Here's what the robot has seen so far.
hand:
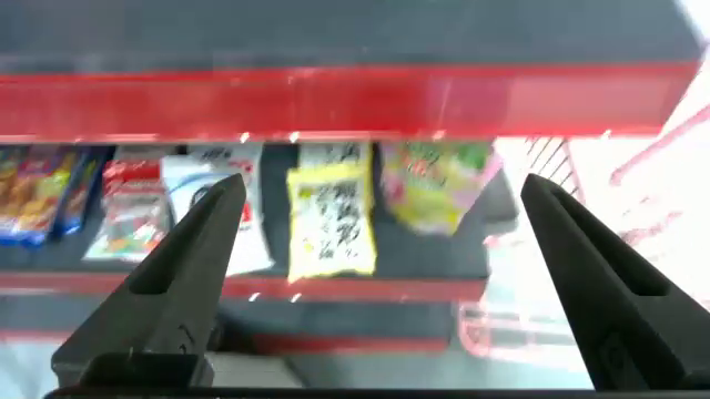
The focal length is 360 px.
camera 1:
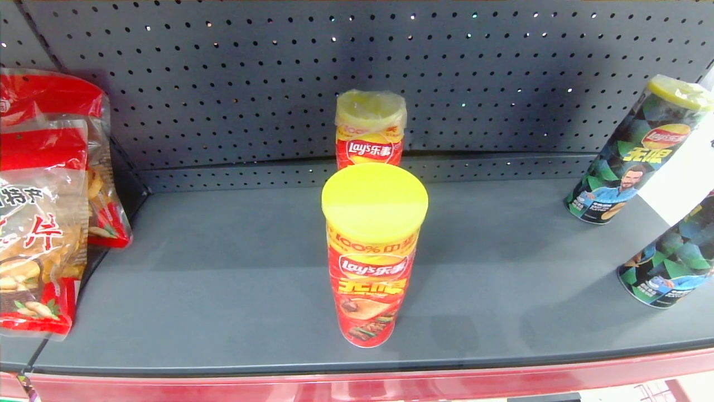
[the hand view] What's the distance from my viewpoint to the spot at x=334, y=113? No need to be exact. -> about 23 centimetres
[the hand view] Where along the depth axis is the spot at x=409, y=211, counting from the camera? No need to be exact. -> about 48 centimetres
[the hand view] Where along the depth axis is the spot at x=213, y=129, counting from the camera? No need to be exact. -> about 24 centimetres
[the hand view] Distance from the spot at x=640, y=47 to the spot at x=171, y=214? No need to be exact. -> about 54 centimetres
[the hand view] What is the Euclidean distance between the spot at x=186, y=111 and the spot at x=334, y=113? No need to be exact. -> about 9 centimetres
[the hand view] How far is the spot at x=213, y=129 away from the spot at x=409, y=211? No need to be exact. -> about 30 centimetres
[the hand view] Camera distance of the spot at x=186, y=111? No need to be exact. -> about 23 centimetres
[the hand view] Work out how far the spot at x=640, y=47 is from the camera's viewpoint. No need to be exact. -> about 21 centimetres
